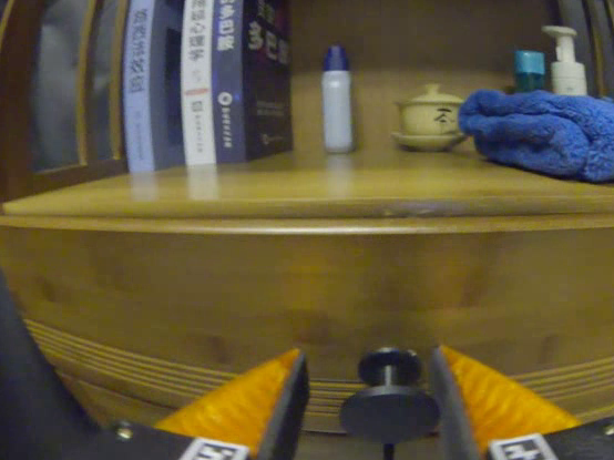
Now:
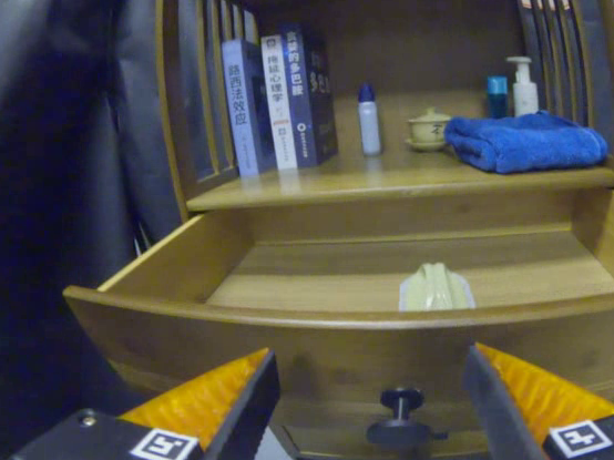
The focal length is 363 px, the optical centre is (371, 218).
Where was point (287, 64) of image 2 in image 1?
[217, 8]
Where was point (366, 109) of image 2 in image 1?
[334, 80]
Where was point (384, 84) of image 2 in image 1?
[364, 55]
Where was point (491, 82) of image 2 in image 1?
[521, 57]
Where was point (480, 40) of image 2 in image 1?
[501, 11]
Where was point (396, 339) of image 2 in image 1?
moved
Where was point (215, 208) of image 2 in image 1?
[50, 227]
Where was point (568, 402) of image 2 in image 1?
on the gripper
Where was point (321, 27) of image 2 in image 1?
out of view
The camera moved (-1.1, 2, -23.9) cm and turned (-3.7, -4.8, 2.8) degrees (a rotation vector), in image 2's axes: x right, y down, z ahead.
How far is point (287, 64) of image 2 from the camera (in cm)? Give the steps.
Match in image 1: (217, 8)
Lens distortion: too large to triangulate
Estimated depth ≈ 52.7 cm
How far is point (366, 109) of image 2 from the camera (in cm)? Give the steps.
Match in image 1: (334, 80)
Lens distortion: too large to triangulate
Estimated depth ≈ 61.5 cm
